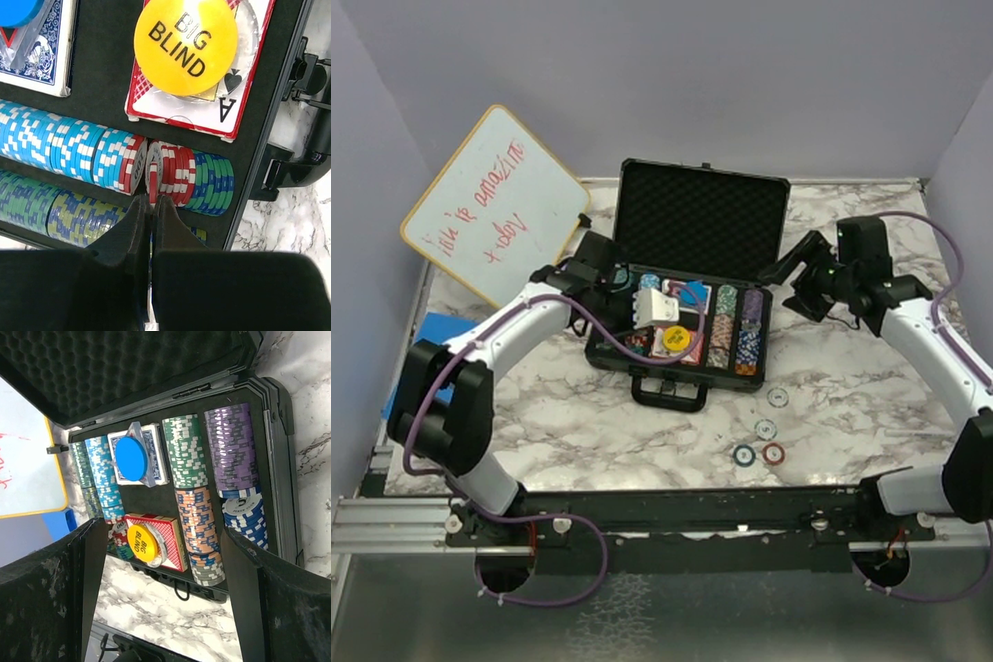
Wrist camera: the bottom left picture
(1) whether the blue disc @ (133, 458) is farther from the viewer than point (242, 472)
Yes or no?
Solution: Yes
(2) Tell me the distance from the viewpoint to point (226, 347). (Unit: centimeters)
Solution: Approximately 21.1 centimeters
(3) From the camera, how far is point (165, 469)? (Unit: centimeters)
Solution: Approximately 29.4 centimeters
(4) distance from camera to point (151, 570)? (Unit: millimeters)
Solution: Approximately 398 millimeters
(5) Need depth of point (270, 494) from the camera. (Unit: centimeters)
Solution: Approximately 22.1 centimeters
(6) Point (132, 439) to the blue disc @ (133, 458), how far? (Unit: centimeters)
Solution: Approximately 2.1 centimeters
